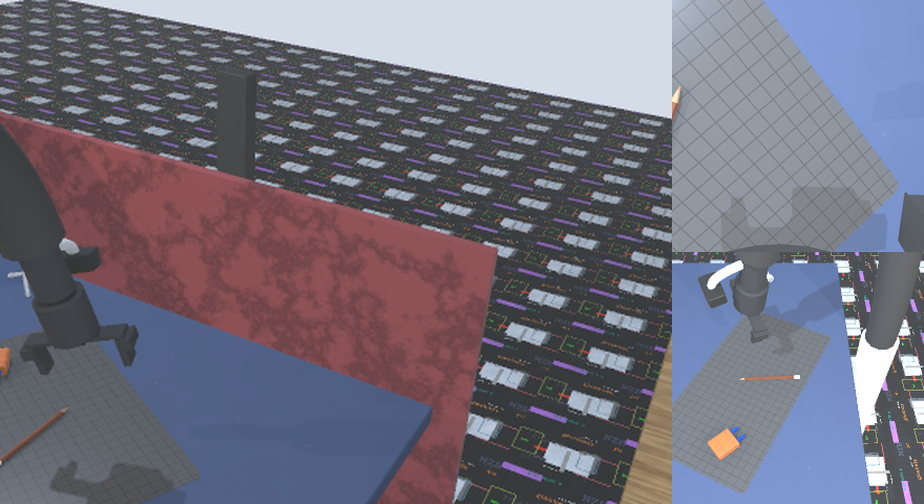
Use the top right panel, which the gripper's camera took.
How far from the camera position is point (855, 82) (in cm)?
23.8

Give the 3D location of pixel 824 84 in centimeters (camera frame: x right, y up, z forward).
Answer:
(2.3, 3.7, 23.0)

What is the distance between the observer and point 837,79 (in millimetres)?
233

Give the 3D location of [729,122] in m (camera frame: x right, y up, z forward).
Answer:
(-0.057, 0.003, 0.211)

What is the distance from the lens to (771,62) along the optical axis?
21.3 centimetres

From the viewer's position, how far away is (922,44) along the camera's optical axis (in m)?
0.252

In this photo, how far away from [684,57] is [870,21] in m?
0.163

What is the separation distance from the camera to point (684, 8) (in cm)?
18.7

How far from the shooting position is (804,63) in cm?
22.1

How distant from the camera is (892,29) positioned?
0.788 ft

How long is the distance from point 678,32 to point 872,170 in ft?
0.689

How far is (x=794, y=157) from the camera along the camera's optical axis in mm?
232

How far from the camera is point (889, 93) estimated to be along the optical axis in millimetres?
250

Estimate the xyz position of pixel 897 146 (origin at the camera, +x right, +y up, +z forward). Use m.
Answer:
(0.097, -0.020, 0.262)
